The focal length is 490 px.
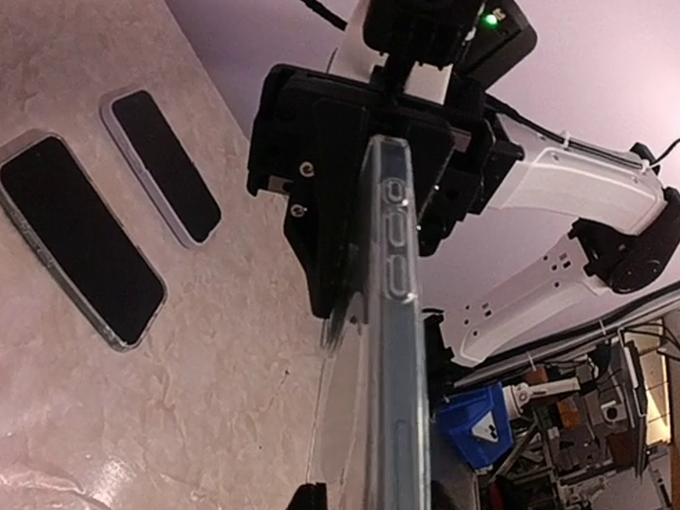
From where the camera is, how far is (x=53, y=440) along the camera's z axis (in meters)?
0.226

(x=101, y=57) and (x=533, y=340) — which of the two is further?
(x=533, y=340)

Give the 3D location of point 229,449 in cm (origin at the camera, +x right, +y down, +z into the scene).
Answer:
(-8.8, 15.3, 36.0)

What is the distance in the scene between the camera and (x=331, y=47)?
2.012 feet

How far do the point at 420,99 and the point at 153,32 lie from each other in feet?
1.391

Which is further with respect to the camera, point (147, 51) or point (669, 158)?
point (669, 158)

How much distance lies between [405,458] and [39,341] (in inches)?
9.99

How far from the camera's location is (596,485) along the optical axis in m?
2.983

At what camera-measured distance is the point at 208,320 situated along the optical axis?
0.407 m

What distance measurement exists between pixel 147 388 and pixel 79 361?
58 millimetres

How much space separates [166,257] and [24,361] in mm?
171

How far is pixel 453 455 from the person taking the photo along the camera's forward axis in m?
0.880

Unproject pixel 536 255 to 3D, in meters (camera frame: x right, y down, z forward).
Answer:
(0.317, 0.001, 0.748)

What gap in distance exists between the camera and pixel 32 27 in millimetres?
313

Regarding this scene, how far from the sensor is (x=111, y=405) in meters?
0.276

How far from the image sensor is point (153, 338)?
13.26 inches

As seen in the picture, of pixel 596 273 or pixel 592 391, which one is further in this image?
pixel 592 391

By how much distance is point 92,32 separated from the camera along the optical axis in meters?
0.385

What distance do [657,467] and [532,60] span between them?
12.454 ft

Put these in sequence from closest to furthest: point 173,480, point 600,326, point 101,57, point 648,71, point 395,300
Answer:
point 395,300 → point 173,480 → point 101,57 → point 648,71 → point 600,326

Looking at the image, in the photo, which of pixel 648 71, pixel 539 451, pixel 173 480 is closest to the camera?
pixel 173 480

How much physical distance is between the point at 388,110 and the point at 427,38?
0.036 m

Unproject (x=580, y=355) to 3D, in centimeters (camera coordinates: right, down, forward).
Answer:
(44.5, 18.6, 81.9)
